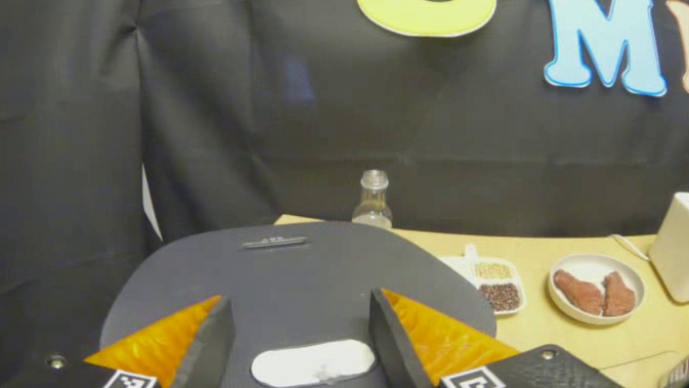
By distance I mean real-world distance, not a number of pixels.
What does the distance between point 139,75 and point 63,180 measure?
14.02 inches

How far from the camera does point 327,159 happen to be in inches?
27.46

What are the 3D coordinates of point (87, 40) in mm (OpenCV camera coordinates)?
(-575, -373, 486)

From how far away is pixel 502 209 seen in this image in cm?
66.1

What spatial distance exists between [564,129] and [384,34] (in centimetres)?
43.8

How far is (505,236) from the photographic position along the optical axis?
67.6cm

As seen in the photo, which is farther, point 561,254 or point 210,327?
point 561,254

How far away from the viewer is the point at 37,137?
440 millimetres

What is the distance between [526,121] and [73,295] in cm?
110.9

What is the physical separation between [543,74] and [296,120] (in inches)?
21.14

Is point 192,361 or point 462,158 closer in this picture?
point 192,361

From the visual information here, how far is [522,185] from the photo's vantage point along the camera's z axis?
0.630m

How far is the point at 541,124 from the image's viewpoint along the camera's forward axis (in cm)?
57.1

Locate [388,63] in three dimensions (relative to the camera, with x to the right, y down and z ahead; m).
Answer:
(0.092, -0.283, 0.588)

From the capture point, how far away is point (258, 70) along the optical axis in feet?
2.099

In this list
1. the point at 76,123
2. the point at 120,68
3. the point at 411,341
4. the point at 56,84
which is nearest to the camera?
the point at 411,341

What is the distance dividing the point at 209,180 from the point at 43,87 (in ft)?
1.591

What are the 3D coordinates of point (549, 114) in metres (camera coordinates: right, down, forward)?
(0.426, -0.163, 0.558)

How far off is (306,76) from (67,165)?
0.581m

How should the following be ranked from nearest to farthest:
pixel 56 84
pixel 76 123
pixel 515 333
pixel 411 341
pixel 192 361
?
pixel 192 361
pixel 411 341
pixel 515 333
pixel 56 84
pixel 76 123

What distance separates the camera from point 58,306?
514 mm

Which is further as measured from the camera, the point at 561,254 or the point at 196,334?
the point at 561,254

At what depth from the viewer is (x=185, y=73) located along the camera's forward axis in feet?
2.148
